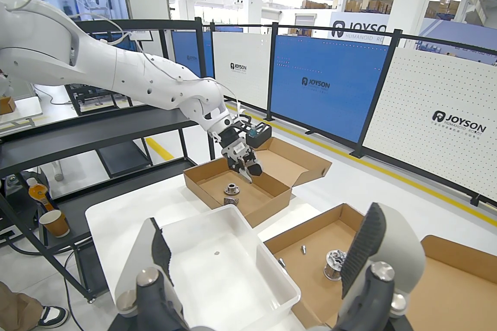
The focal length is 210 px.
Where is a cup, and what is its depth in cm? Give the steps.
Location: (54, 221)
Opposite edges: (46, 213), (67, 234)
Apparent span = √((67 − 46)² + (234 − 213)²) = 30 px
Physical span ≈ 10.8 cm
Distance = focal length × physical span ÷ apparent span = 210 × 10.8 ÷ 30 = 75.6 cm
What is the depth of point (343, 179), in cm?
176.2
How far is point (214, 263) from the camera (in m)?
0.497
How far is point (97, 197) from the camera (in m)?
0.901
